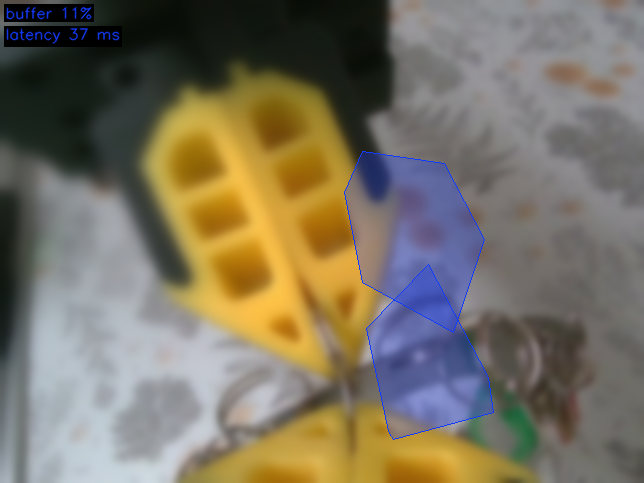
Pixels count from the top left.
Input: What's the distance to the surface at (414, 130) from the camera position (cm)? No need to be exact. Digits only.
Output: 46
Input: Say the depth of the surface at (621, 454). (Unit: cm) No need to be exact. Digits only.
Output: 25
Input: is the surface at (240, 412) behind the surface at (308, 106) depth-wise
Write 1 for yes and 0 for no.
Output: 1
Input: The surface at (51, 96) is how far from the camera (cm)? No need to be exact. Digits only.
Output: 11
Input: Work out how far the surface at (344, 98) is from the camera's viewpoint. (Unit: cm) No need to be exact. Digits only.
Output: 10
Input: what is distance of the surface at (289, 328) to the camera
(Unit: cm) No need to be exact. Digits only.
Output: 10
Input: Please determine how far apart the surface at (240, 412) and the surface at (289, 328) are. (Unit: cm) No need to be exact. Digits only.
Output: 24
